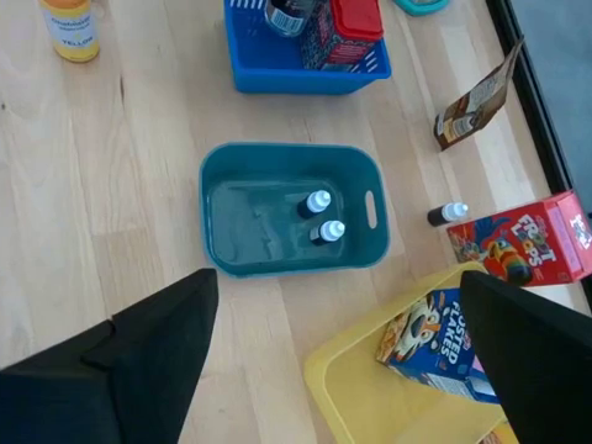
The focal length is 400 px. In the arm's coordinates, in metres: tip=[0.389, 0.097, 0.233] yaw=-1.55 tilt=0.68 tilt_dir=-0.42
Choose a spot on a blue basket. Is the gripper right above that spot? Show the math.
Blue basket: pixel (270, 73)
Going straight down, the gripper lands at: (222, 310)
Error right in the image ≈ 0.023 m
Error up in the image ≈ 0.197 m
Image right, in the arm's axes = (cos(yaw), sin(yaw)) = (cos(-1.55), sin(-1.55)) = (0.021, -1.000)
Image up, in the arm's axes = (-sin(yaw), cos(yaw)) = (1.000, 0.021)
Move = error right * image right + error up * image up = 0.023 * (0.021, -1.000) + 0.197 * (1.000, 0.021) = (0.197, -0.019) m
Goal = tip + move = (0.389, 0.097) + (0.197, -0.019) = (0.586, 0.078) m
Distance to move = sqrt(0.197^2 + (-0.019)^2) = 0.198 m
Lined up (within 0.02 m)? 0.198 >= 0.02, so no
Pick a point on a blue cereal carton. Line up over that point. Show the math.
Blue cereal carton: pixel (426, 350)
Going straight down, the gripper lands at: (222, 310)
Error right in the image ≈ 0.151 m
Error up in the image ≈ -0.032 m
Image right, in the arm's axes = (cos(yaw), sin(yaw)) = (cos(-1.55), sin(-1.55)) = (0.021, -1.000)
Image up, in the arm's axes = (-sin(yaw), cos(yaw)) = (1.000, 0.021)
Move = error right * image right + error up * image up = 0.151 * (0.021, -1.000) + (-0.032) * (1.000, 0.021) = (-0.029, -0.152) m
Goal = tip + move = (0.389, 0.097) + (-0.029, -0.152) = (0.360, -0.055) m
Distance to move = sqrt((-0.029)^2 + (-0.152)^2) = 0.155 m
Lined up already (within 0.02 m)? 0.155 >= 0.02, so no
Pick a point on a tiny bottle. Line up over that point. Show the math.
Tiny bottle: pixel (311, 207)
Going straight down, the gripper lands at: (222, 310)
Error right in the image ≈ 0.068 m
Error up in the image ≈ 0.088 m
Image right, in the arm's axes = (cos(yaw), sin(yaw)) = (cos(-1.55), sin(-1.55)) = (0.021, -1.000)
Image up, in the arm's axes = (-sin(yaw), cos(yaw)) = (1.000, 0.021)
Move = error right * image right + error up * image up = 0.068 * (0.021, -1.000) + 0.088 * (1.000, 0.021) = (0.089, -0.066) m
Goal = tip + move = (0.389, 0.097) + (0.089, -0.066) = (0.478, 0.031) m
Distance to move = sqrt(0.089^2 + (-0.066)^2) = 0.111 m
Lined up already (within 0.02 m)? 0.111 >= 0.02, so no
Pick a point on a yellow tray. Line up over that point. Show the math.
Yellow tray: pixel (379, 407)
Going straight down, the gripper lands at: (222, 310)
Error right in the image ≈ 0.147 m
Error up in the image ≈ -0.086 m
Image right, in the arm's axes = (cos(yaw), sin(yaw)) = (cos(-1.55), sin(-1.55)) = (0.021, -1.000)
Image up, in the arm's axes = (-sin(yaw), cos(yaw)) = (1.000, 0.021)
Move = error right * image right + error up * image up = 0.147 * (0.021, -1.000) + (-0.086) * (1.000, 0.021) = (-0.083, -0.149) m
Goal = tip + move = (0.389, 0.097) + (-0.083, -0.149) = (0.306, -0.052) m
Distance to move = sqrt((-0.083)^2 + (-0.149)^2) = 0.171 m
Lined up already (within 0.02 m)? 0.171 >= 0.02, so no
